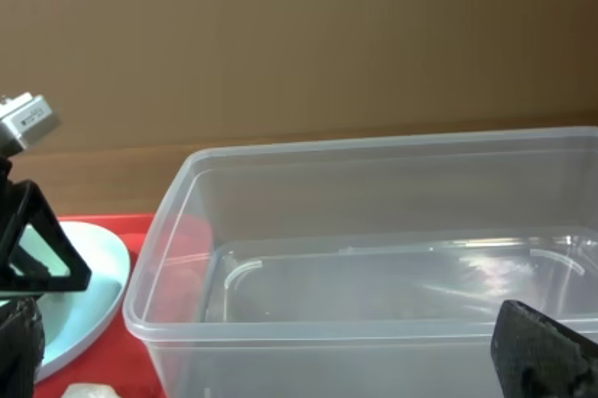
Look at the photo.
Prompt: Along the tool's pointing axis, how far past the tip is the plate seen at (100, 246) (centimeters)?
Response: around 25.5 centimeters

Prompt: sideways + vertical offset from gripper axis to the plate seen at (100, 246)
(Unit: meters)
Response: 0.144 meters to the left / 0.170 meters down

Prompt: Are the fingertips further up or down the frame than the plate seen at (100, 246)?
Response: down

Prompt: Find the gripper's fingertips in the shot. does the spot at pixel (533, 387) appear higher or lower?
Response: lower

